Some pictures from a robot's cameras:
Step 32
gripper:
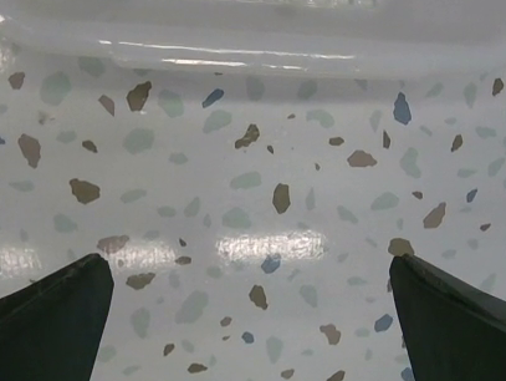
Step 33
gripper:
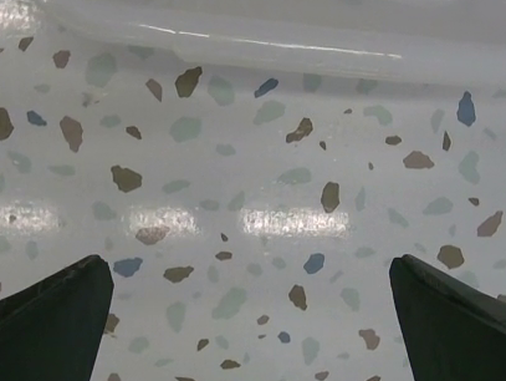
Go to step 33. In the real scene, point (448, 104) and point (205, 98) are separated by 0.15 m, point to point.
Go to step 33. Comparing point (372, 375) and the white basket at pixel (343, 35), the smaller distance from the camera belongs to the white basket at pixel (343, 35).
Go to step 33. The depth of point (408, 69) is 0.20 m.
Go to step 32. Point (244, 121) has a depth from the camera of 0.32 m.
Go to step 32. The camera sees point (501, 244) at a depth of 0.37 m.
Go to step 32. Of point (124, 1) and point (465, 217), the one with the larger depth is point (465, 217).
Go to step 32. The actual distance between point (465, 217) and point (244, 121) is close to 0.18 m.
